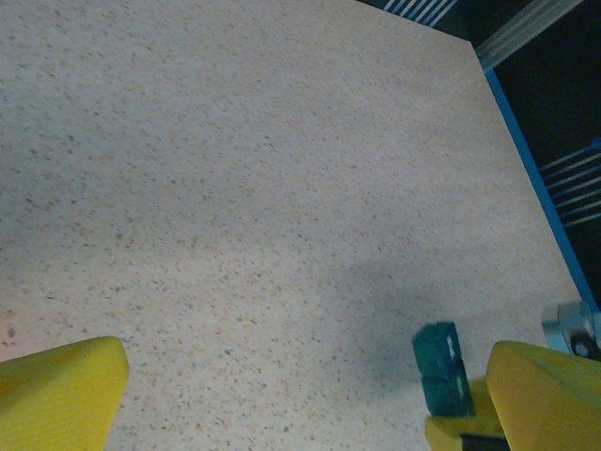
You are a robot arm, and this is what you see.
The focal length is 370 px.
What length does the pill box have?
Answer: Roughly 6.0 cm
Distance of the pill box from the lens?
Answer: Roughly 24.0 cm
